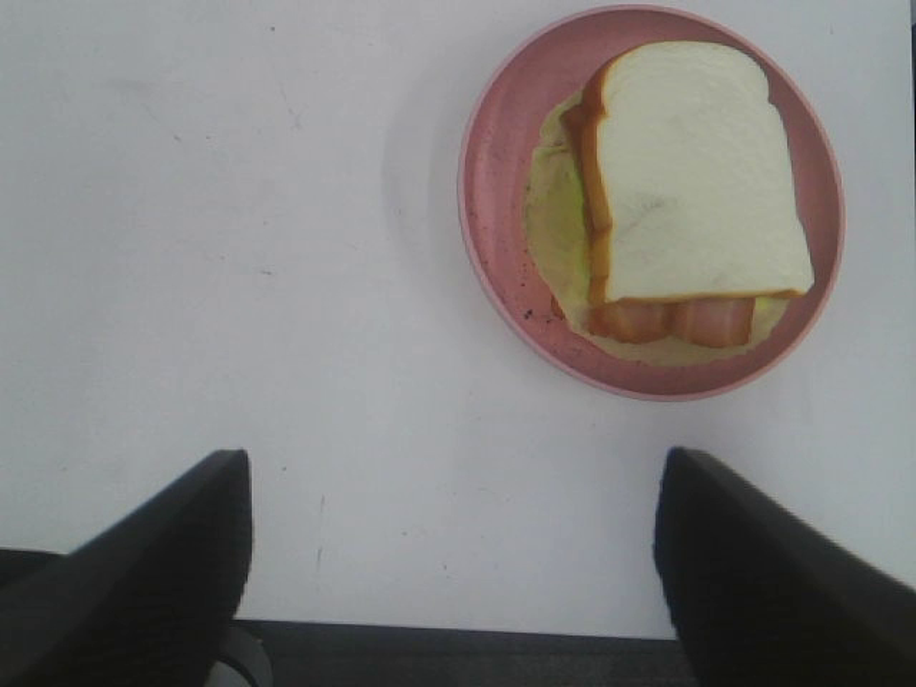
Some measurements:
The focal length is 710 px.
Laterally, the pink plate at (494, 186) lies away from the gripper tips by 25 millimetres right.
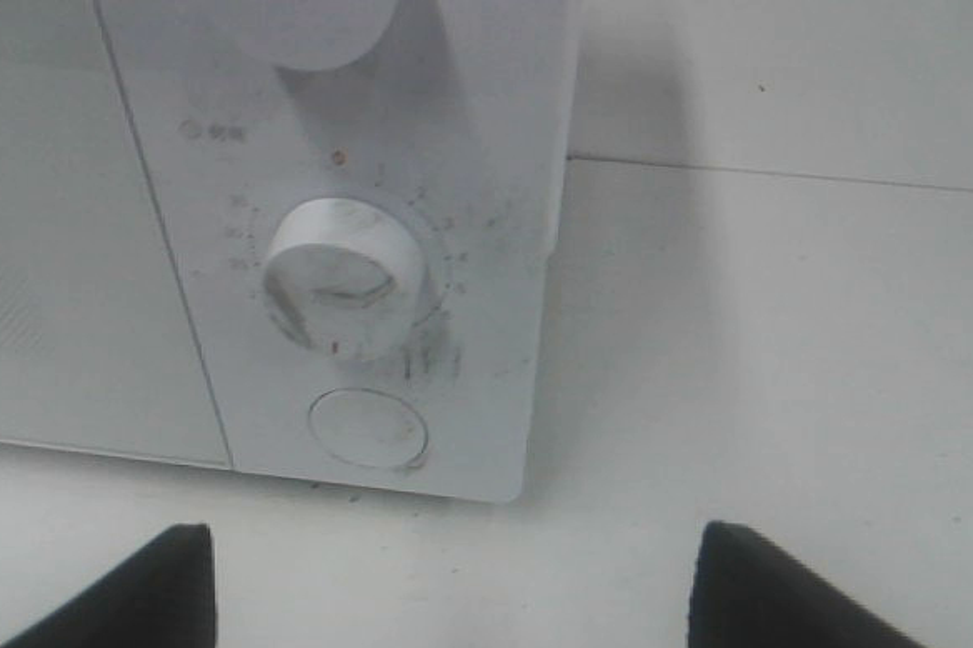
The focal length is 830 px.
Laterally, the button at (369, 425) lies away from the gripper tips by 23 millimetres left.
